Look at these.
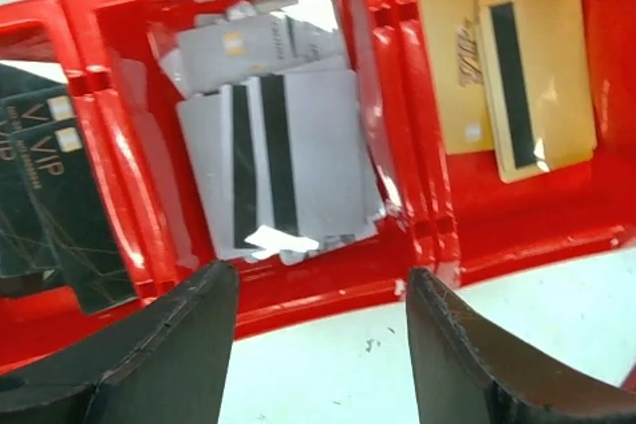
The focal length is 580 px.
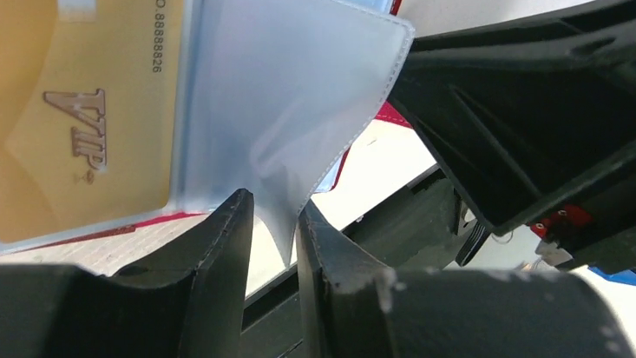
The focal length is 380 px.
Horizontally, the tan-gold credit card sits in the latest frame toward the left.
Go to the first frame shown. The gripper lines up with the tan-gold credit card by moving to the right.
